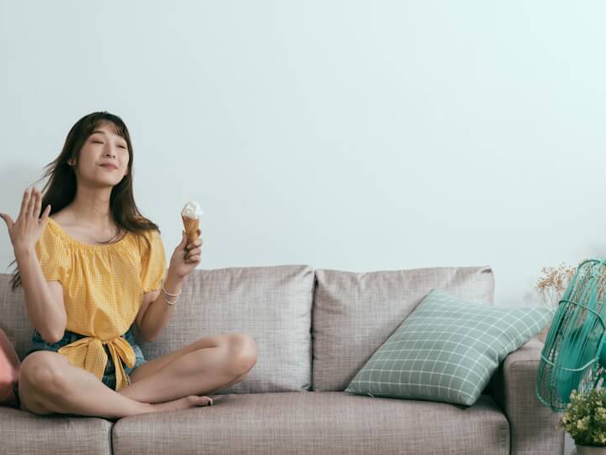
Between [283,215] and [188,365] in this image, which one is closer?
[188,365]

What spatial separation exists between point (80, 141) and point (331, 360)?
3.60ft

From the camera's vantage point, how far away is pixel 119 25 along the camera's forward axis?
3.24 metres

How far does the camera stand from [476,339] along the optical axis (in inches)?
95.8

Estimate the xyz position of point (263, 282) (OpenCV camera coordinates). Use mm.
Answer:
(-136, 189, 2867)

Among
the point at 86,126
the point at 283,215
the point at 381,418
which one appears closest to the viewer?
the point at 381,418

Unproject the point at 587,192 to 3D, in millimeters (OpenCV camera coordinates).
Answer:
(1083, -132, 3185)

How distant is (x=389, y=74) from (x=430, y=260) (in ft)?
2.40

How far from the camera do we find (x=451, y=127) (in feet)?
10.5

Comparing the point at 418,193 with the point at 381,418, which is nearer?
the point at 381,418

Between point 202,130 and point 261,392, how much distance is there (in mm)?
1072

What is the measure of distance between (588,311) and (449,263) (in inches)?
43.3

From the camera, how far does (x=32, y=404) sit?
2289 millimetres

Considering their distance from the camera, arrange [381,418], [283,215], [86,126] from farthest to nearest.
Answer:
[283,215]
[86,126]
[381,418]

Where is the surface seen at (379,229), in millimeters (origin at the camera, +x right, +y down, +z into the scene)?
(291, 8, 3190)

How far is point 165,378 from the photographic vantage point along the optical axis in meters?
2.45

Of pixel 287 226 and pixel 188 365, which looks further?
pixel 287 226

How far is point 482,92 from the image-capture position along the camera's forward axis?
3201mm

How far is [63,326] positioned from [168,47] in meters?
1.27

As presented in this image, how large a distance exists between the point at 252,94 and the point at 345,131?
0.39 meters

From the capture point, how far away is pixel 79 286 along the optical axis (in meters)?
2.54

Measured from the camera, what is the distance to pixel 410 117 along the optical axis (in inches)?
126

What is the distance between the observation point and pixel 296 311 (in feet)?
9.29
